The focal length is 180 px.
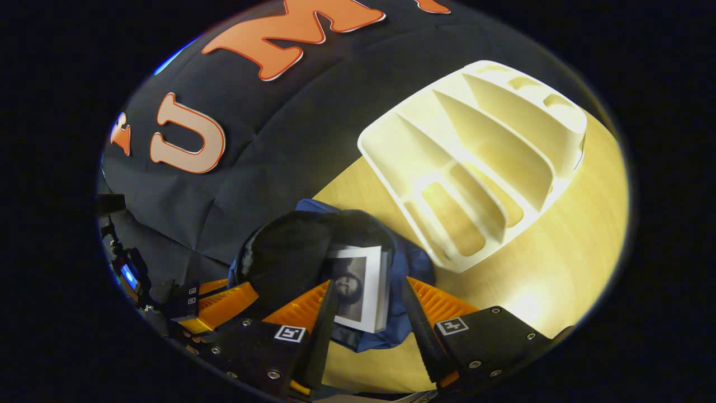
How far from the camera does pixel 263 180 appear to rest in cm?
51.6

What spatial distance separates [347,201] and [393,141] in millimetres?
287

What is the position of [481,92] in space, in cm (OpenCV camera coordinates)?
(21.7, -22.7, 19.7)

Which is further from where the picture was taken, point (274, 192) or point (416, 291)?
point (274, 192)

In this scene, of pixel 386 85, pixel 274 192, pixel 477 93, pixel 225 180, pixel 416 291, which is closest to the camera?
pixel 416 291

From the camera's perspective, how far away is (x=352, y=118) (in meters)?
0.43

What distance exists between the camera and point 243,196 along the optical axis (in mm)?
539

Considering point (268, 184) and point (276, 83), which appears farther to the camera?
point (268, 184)

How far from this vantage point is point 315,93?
33.8 cm

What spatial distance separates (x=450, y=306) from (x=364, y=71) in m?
0.49

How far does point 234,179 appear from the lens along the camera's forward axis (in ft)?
1.55

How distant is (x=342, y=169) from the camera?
580mm

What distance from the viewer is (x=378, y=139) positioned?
0.25 meters

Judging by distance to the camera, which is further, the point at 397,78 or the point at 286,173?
the point at 286,173

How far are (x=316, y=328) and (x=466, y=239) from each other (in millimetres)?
300

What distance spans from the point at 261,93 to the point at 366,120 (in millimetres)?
289

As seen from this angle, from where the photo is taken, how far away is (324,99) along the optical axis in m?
0.36

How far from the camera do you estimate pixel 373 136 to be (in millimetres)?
246

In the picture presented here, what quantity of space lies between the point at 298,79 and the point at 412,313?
0.48m

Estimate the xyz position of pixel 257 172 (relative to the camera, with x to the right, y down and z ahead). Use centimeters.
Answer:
(-31.1, -11.7, 48.3)

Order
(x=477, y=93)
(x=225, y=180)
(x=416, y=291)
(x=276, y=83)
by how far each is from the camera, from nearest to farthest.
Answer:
(x=416, y=291) → (x=477, y=93) → (x=276, y=83) → (x=225, y=180)

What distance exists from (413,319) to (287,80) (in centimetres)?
48.8

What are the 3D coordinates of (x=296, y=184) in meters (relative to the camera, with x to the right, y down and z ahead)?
(-0.208, -0.081, 0.577)
